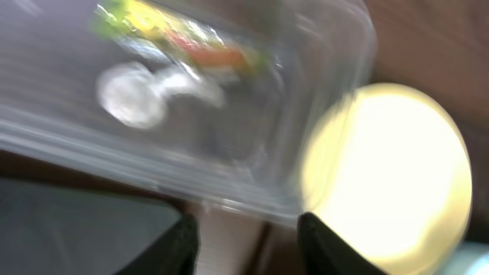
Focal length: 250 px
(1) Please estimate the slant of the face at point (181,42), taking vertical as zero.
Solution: 89°
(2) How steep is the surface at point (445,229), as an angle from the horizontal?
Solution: 53°
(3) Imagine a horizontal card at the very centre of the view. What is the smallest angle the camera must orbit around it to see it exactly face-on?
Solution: 10°
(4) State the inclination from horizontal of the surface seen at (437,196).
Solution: 24°
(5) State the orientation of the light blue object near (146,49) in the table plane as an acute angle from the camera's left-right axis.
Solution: 20°
